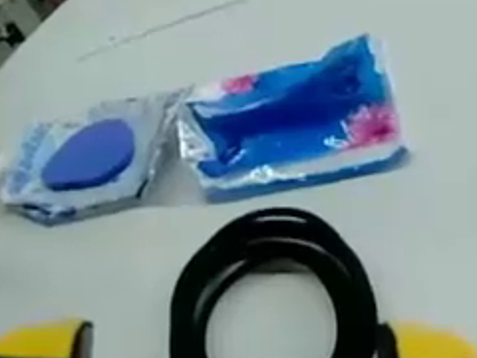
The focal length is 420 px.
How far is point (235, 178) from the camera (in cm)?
25.4
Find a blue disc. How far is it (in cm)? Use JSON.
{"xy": [96, 156], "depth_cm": 34.3}
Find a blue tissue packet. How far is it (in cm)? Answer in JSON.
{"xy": [317, 122], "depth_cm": 25.2}
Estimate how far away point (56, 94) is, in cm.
54.9
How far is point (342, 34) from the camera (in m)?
0.327
